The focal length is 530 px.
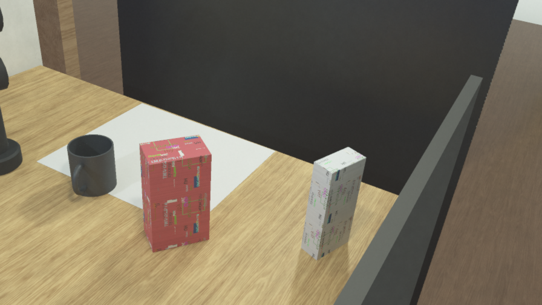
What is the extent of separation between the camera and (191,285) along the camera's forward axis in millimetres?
819

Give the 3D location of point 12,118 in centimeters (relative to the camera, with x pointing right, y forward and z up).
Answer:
(-58.2, 119.3, 7.7)

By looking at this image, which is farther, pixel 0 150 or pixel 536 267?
pixel 536 267

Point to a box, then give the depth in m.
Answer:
[175,191], 0.823 m

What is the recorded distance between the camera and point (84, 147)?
1004 millimetres

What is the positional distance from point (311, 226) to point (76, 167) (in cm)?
41.9

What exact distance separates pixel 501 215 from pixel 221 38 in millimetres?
1465

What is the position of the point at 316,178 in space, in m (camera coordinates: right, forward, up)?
(0.071, 0.825, -0.041)

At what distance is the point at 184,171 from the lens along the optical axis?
81.0 cm

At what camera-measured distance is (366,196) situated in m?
1.054

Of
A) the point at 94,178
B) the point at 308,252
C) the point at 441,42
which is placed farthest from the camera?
the point at 441,42

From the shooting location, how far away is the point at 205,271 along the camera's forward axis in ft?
2.775

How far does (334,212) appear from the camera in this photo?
0.852 metres

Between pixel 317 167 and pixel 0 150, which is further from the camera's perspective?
pixel 0 150

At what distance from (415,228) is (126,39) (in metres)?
1.279

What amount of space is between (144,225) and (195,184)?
13.8 centimetres

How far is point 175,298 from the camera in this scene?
31.29 inches

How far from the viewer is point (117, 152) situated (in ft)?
3.642

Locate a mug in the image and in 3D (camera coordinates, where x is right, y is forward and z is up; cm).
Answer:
(94, 168), at (-31.7, 94.8, -2.9)
